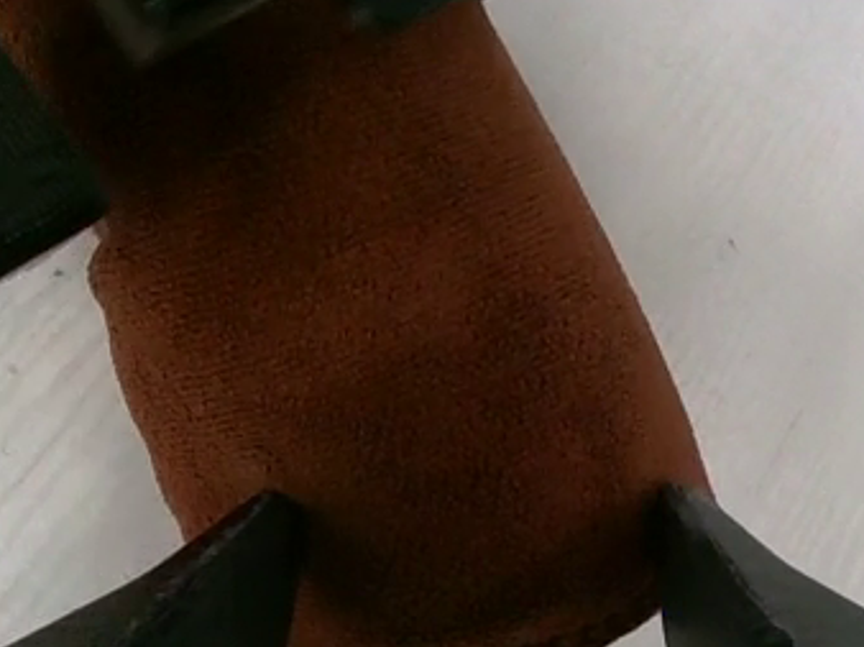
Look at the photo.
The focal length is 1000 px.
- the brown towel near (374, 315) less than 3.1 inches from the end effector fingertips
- Yep.
